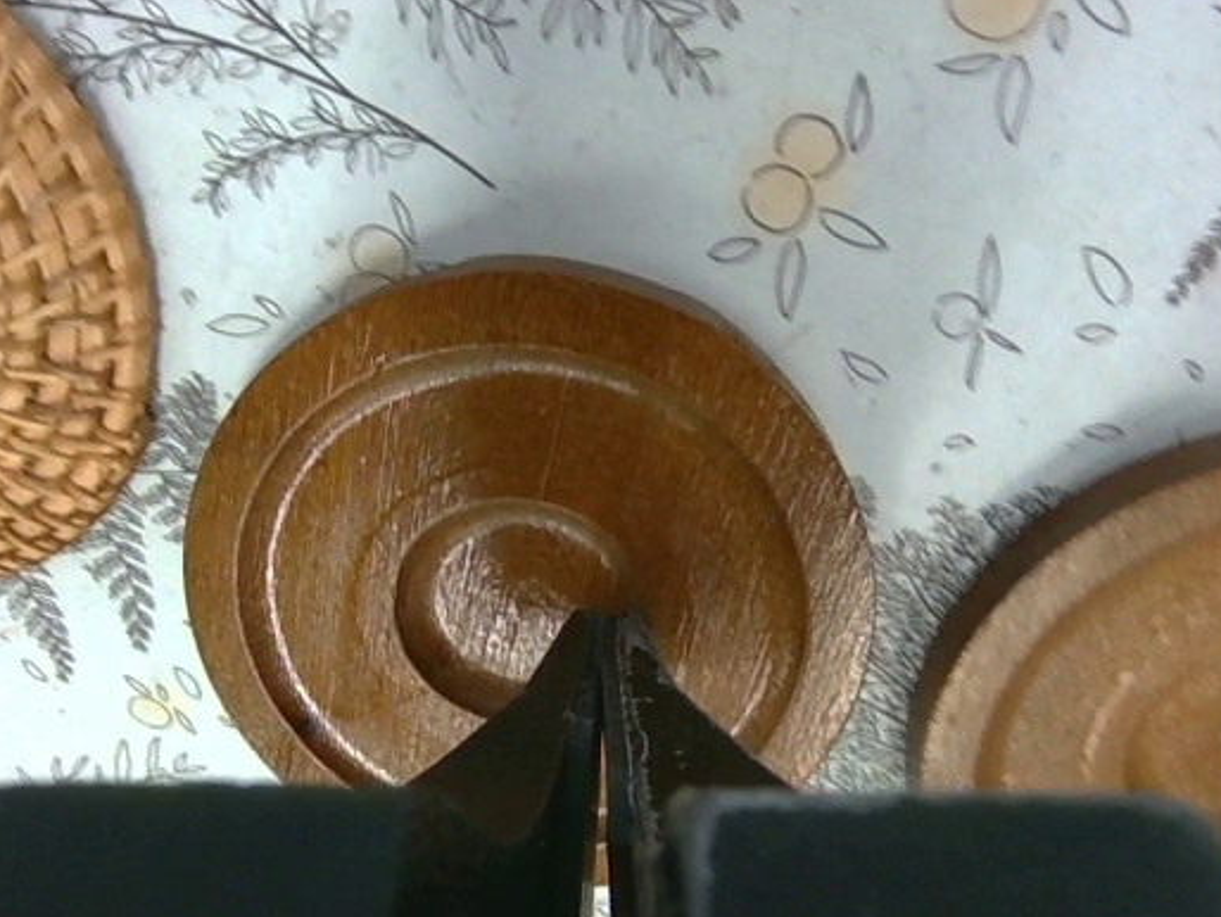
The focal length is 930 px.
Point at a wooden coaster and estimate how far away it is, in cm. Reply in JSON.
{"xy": [509, 445], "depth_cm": 13.8}
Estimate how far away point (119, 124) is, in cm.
13.1
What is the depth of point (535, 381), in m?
0.133
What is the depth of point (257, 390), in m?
0.138
